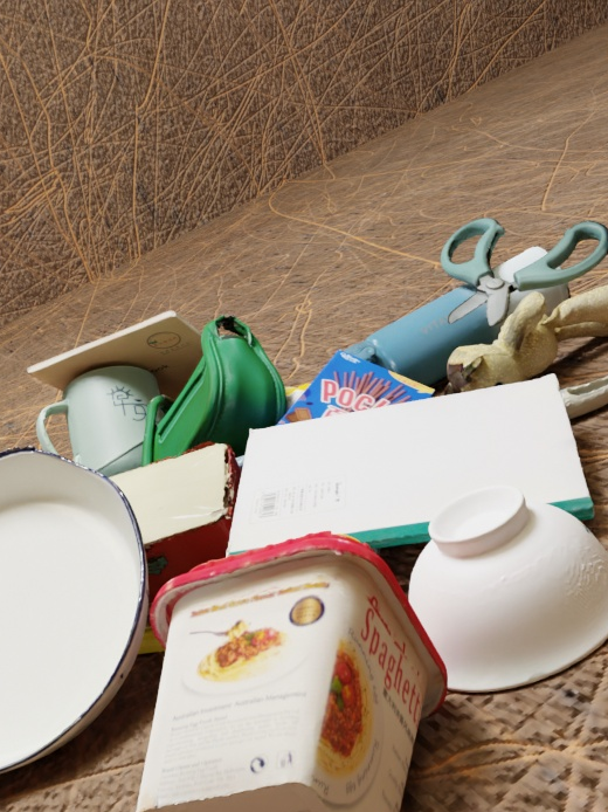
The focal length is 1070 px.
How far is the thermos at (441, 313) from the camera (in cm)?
91.6
